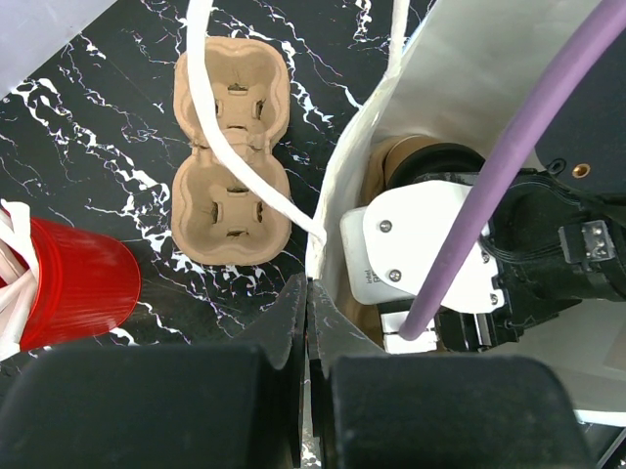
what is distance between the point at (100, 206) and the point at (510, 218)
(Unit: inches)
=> approximately 15.6 inches
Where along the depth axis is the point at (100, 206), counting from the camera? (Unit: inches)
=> approximately 16.1 inches
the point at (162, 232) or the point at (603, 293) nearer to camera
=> the point at (603, 293)
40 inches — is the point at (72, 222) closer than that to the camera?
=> yes
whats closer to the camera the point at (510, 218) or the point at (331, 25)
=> the point at (510, 218)
